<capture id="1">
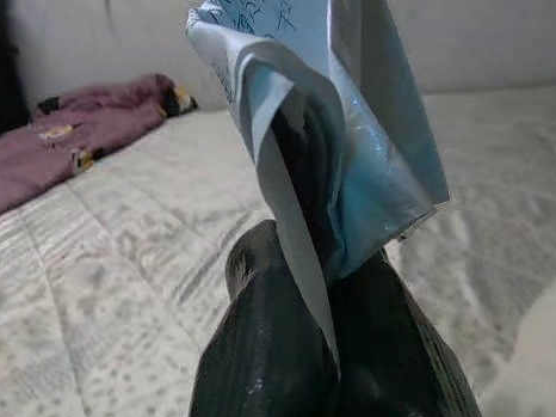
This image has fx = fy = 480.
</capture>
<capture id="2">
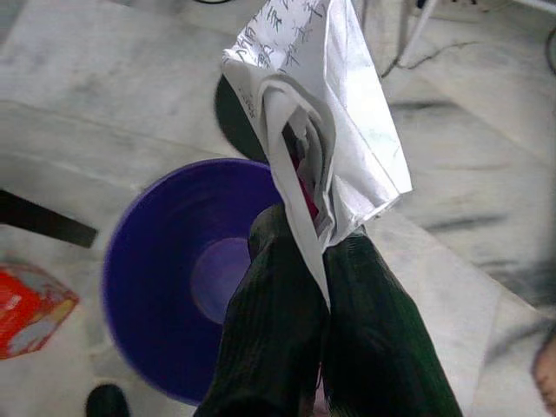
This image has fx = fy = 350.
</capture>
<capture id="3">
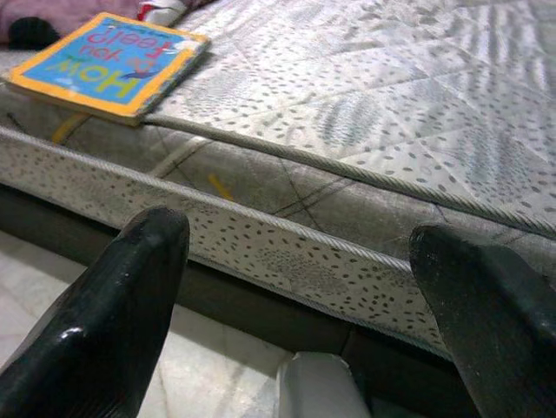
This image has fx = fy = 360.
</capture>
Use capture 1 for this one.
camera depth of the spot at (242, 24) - 9.9 cm
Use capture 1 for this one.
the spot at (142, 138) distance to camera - 123.0 cm
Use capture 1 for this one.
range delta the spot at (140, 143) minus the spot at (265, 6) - 109.0 cm
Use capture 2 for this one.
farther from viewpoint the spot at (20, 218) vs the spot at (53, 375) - the spot at (53, 375)
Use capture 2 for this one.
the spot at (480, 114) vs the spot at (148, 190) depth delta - 43.3 cm
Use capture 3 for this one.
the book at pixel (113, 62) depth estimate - 42.0 cm
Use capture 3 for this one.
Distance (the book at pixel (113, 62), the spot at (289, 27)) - 26.6 cm
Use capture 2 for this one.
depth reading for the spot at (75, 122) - 70.6 cm
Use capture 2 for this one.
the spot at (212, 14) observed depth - 80.9 cm
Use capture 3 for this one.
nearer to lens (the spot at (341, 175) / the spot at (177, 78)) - the spot at (341, 175)
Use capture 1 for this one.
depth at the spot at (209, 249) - 57.7 cm
